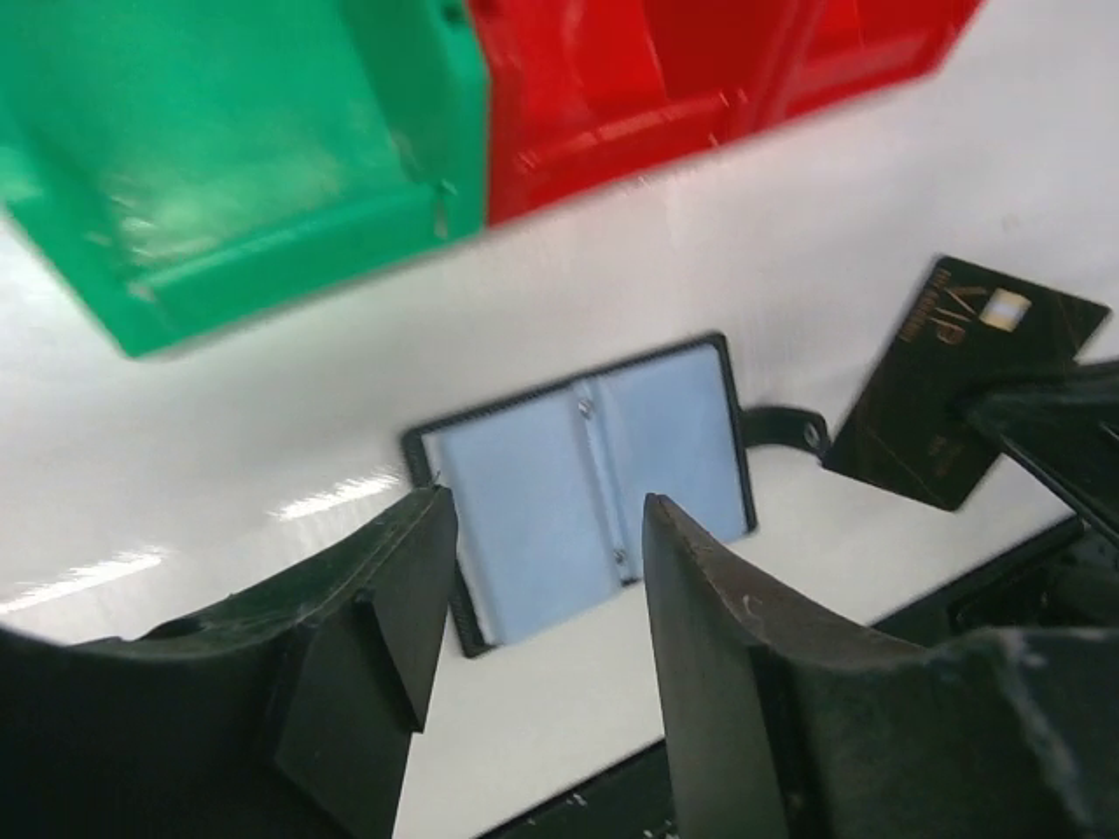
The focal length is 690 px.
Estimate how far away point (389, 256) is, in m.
0.226
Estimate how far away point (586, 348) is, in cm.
29.7
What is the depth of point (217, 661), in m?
0.052
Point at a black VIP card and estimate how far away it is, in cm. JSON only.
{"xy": [981, 327], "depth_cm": 21.1}
